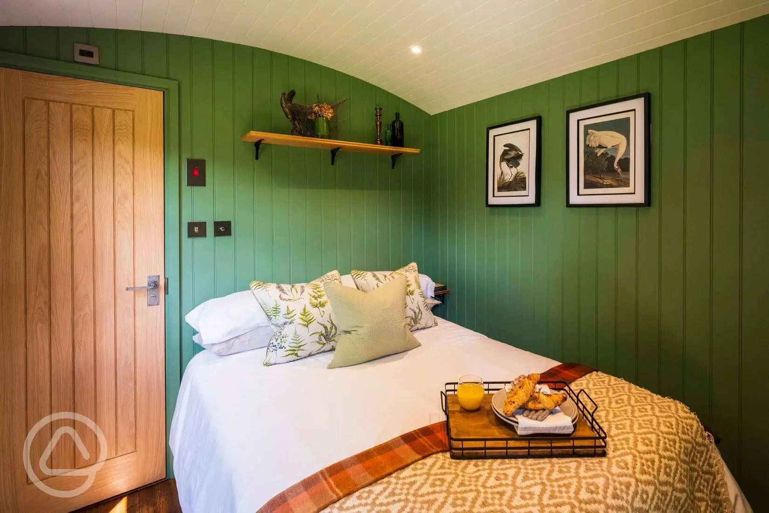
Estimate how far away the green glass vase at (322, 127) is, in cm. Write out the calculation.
Endpoints: (321, 116), (321, 138)
Actual span ~ 13.4 cm
Span in pixels = 138 - 116 = 22 px
Focal length ~ 420 px
Depth = focal length * actual span / span in pixels = 420 * 13.4 / 22 = 255.8 cm
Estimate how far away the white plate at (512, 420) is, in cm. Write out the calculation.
Endpoints: (491, 405), (577, 416)
Actual span ~ 29.5 cm
Span in pixels = sqrt((577 - 491)**2 + (416 - 405)**2) = 87 px
Depth = focal length * actual span / span in pixels = 420 * 29.5 / 87 = 142.4 cm
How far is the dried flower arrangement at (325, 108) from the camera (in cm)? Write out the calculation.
Endpoints: (308, 117), (347, 99)
Actual span ~ 27.3 cm
Span in pixels = sqrt((347 - 308)**2 + (117 - 99)**2) = 43 px
Depth = focal length * actual span / span in pixels = 420 * 27.3 / 43 = 266.7 cm
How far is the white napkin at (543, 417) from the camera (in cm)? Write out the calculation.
Endpoints: (516, 428), (573, 428)
Actual span ~ 17.5 cm
Span in pixels = 573 - 516 = 57 px
Depth = focal length * actual span / span in pixels = 420 * 17.5 / 57 = 128.9 cm
